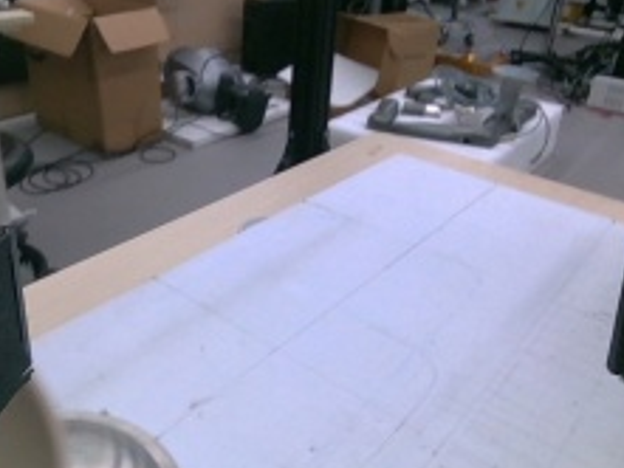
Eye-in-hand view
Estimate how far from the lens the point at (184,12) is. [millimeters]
3034mm

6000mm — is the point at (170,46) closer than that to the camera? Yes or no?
yes

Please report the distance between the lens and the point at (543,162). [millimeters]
2485mm

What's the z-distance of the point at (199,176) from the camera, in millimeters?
2222mm

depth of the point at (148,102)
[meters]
2.379m

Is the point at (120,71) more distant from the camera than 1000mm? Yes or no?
yes

